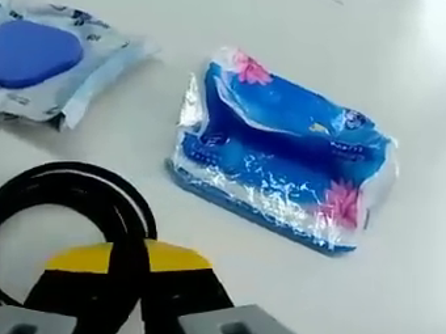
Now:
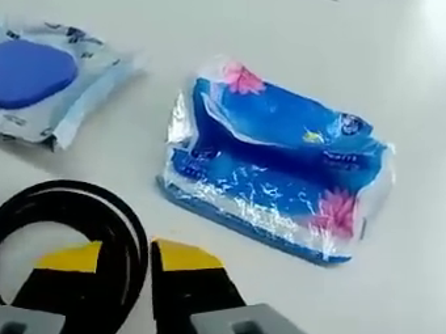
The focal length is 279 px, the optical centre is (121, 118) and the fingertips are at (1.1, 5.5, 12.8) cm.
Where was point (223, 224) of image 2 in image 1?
[232, 211]
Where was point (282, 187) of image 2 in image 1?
[290, 176]
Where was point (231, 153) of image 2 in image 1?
[241, 140]
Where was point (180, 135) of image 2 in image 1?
[192, 119]
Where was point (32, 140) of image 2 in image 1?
[36, 119]
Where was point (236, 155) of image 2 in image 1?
[246, 142]
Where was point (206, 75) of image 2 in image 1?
[218, 61]
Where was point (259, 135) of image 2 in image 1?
[270, 123]
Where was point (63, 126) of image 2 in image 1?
[71, 104]
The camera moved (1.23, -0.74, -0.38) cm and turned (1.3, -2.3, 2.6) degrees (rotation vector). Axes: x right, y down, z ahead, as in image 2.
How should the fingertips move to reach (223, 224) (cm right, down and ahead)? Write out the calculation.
In image 1: (232, 211)
Lens distortion: large, but it has little effect on this depth
With the camera's turn undone = (232, 211) rotated by (-1.3, 2.3, -2.6) degrees = (251, 214)
Disparity in x = 251 − 223 = 28 px
Pixels from centre = 251 − 121 = 130 px
Depth = (focal length × move right − pixels from centre × move ahead) ÷ disparity = (279 × 1.23 − 130 × (-0.38)) ÷ 28 = (343.17 − (-49.4)) ÷ 28 = 392.57 ÷ 28 = 14.0 cm
Right of the camera ≈ 5.7 cm
Down from the camera ≈ 5.9 cm
Offset = (right, down, depth) − fingertips = (5.7, 5.9, 14.0) − (1.1, 5.5, 12.8) = (4.6, 0.4, 1.2) cm
Between the fingers? maybe
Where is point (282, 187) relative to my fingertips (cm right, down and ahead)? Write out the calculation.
In image 1: (290, 176)
Lens distortion: too large to triangulate
Depth by eye ≈ 13.3 cm
Right of the camera ≈ 9.0 cm
Down from the camera ≈ 3.9 cm
Offset = (right, down, depth) − fingertips = (9.0, 3.9, 13.3) − (1.1, 5.5, 12.8) = (7.9, -1.6, 0.5) cm
Between the fingers? no
